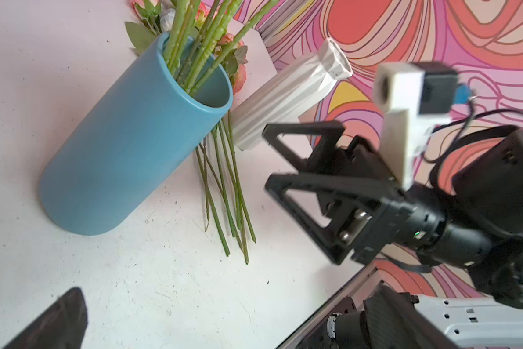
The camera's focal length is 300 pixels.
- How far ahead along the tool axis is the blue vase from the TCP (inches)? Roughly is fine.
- 5 inches
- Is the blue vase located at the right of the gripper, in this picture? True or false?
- False
